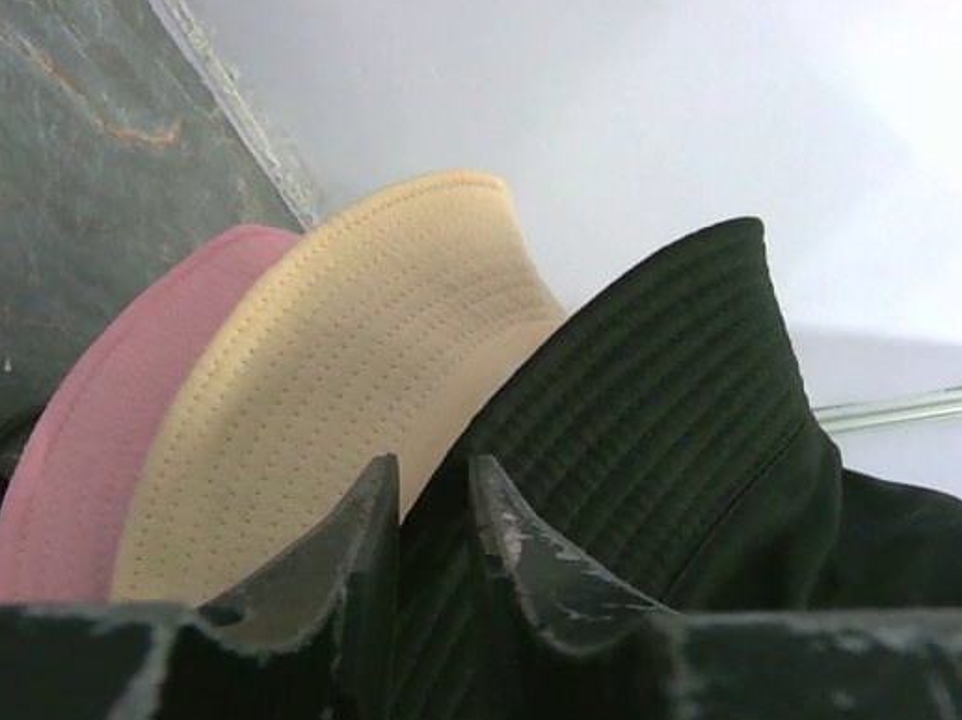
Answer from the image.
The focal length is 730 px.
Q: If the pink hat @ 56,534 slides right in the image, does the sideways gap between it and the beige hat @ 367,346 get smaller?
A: yes
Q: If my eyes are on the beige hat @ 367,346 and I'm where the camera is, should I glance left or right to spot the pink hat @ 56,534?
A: left
